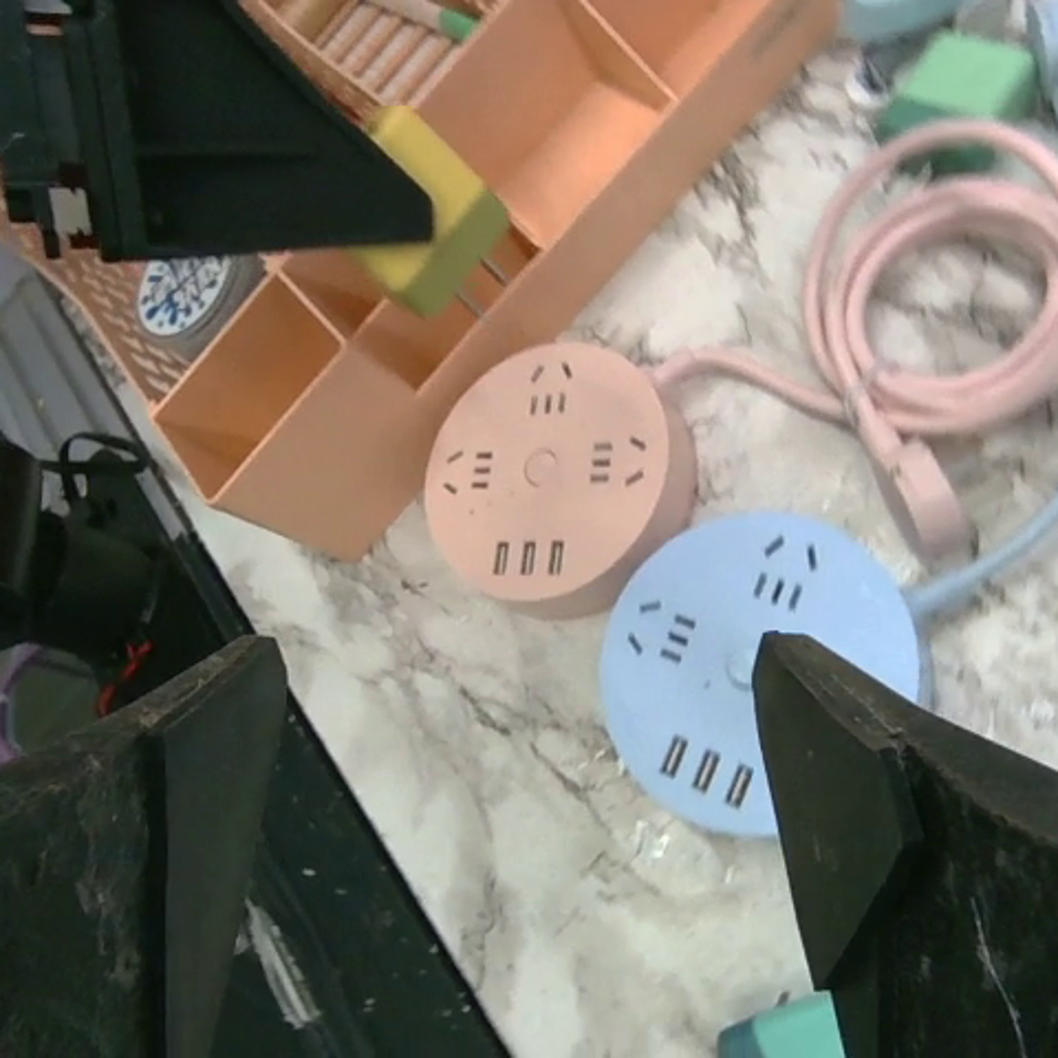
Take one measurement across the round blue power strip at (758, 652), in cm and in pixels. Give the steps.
True size ≈ 10.6 cm
Edge pixels: (631, 772), (865, 552)
Size in the image = √((865 − 631)² + (772 − 552)²) = 321 px
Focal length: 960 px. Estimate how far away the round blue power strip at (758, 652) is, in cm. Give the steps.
Distance from the camera = focal length × true size / size in the image = 960 × 10.6 / 321 = 31.7 cm
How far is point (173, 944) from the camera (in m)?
0.10
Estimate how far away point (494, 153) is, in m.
0.42
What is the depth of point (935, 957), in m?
0.08
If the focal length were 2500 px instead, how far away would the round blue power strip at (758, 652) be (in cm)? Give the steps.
Distance from the camera = focal length × true size / size in the image = 2500 × 10.6 / 321 = 82.6 cm
